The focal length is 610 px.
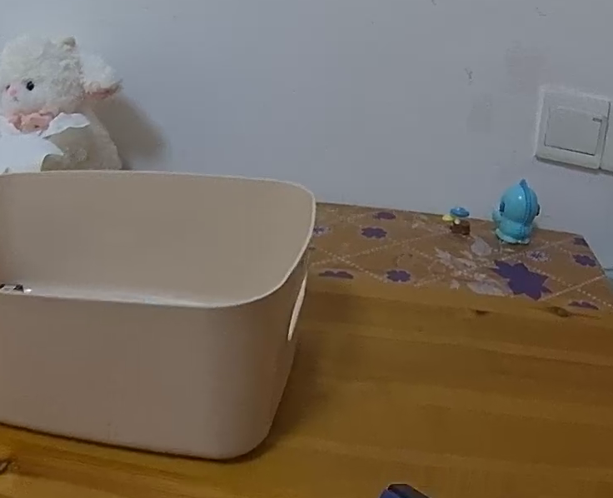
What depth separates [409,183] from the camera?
76.7 cm

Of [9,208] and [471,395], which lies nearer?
[471,395]

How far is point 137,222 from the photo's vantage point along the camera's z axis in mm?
509

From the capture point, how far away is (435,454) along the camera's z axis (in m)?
0.39

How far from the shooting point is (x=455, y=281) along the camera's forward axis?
61.3cm

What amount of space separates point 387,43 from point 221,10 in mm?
195

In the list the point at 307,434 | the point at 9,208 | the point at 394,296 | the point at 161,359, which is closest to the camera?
the point at 161,359

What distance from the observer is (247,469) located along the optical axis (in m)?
0.36

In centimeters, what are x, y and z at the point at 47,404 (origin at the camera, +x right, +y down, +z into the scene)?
(-15.7, 9.4, 34.9)

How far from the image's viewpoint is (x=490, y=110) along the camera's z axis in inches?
28.18

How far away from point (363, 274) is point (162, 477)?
12.60 inches

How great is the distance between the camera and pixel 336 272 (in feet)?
2.02

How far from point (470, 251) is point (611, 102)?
26.8 centimetres

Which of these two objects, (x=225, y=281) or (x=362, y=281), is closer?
(x=225, y=281)

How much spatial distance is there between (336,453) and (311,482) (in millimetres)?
31

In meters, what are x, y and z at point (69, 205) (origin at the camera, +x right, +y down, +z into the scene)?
(-0.201, -0.041, 0.509)

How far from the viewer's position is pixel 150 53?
731 mm

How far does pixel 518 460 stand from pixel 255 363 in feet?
0.64

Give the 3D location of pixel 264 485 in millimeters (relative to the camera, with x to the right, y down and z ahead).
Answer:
(-23, 140, 353)

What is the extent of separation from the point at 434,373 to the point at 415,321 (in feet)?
0.24

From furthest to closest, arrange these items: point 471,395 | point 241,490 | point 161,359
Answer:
point 471,395, point 241,490, point 161,359

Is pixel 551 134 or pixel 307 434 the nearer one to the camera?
pixel 307 434

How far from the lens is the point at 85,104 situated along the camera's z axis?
0.69 meters
